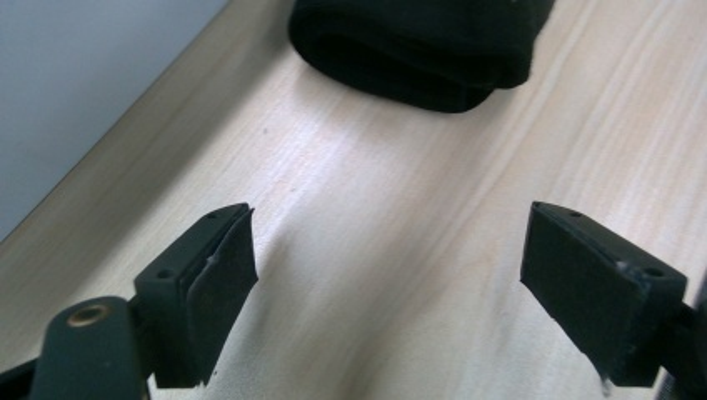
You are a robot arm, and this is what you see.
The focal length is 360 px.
* **the cloth at x=417, y=50 depth value:** 4 inches
* **the cloth at x=417, y=50 → pixel x=537, y=40 length:** 3 inches
* **distance camera to the tray wall at x=84, y=82:** 4 inches
* **pixel x=487, y=207 camera depth:** 5 inches
